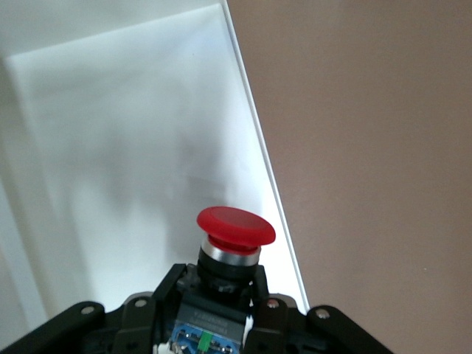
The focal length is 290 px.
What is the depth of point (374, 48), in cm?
36.2
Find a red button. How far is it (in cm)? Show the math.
Location: (235, 231)
Edges: (199, 227), (273, 229)
Span in the image = sqrt((273 - 199)^2 + (229 - 227)^2) = 74 px
Physical span: about 3.7 cm
Depth = focal length * physical span / span in the image = 290 * 3.7 / 74 = 14.5 cm
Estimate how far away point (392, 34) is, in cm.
36.2
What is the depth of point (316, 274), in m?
0.37
